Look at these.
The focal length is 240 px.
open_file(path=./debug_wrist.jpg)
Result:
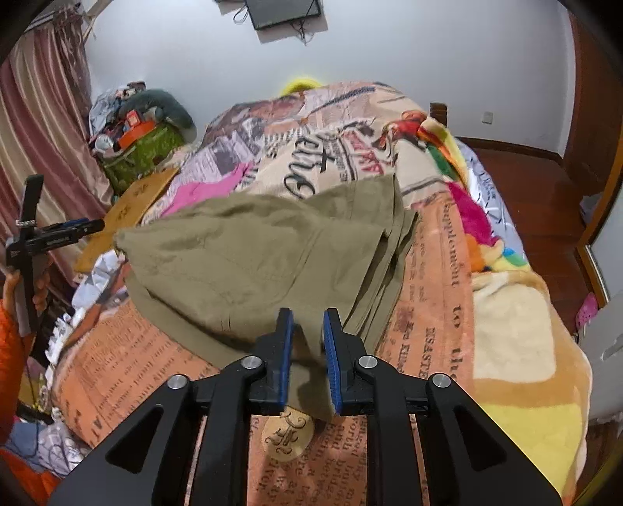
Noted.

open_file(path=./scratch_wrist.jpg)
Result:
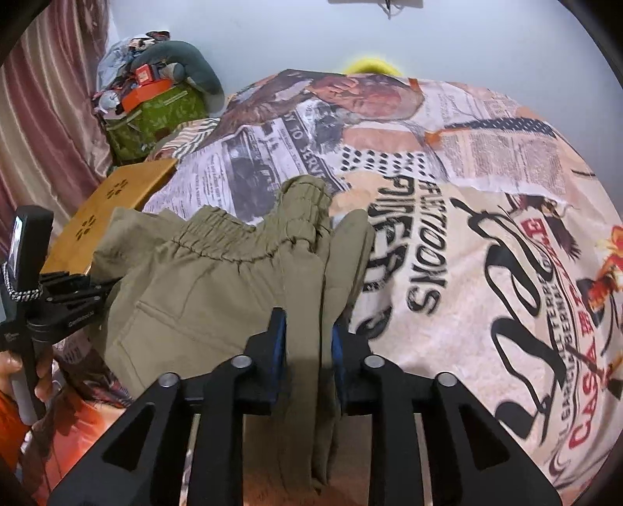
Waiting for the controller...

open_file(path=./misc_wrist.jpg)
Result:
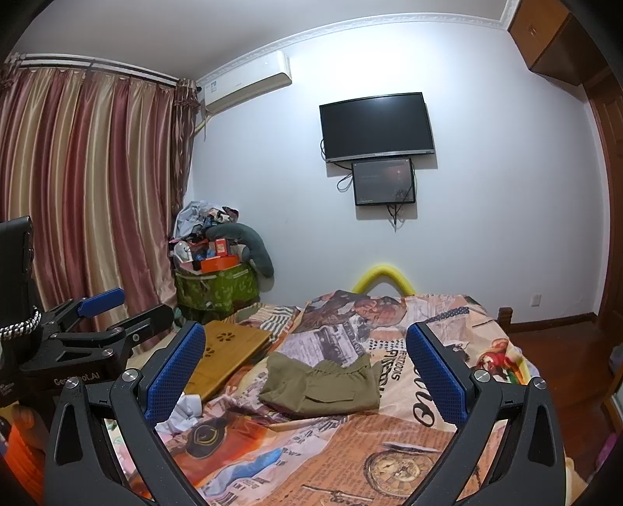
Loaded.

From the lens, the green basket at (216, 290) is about 162.7cm away.
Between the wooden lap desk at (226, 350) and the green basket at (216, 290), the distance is 86.9cm.
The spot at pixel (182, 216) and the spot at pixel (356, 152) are 153.8cm apart.
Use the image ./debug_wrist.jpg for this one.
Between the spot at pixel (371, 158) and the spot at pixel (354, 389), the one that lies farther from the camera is the spot at pixel (371, 158).
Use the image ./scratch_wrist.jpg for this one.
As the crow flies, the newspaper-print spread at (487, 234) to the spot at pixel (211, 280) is 21.2cm.
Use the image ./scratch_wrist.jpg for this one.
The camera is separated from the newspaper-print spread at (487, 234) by 14.5cm.
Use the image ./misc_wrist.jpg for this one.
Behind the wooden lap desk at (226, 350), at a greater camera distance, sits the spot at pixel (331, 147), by 67.5cm.
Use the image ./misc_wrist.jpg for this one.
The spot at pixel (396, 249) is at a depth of 155.7cm.
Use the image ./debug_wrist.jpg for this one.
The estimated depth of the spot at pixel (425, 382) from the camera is 6.7cm.
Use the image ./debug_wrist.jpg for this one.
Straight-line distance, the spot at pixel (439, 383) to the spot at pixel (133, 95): 205.7cm.
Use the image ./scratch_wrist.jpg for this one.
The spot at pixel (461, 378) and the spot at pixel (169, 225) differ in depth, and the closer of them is the spot at pixel (461, 378).
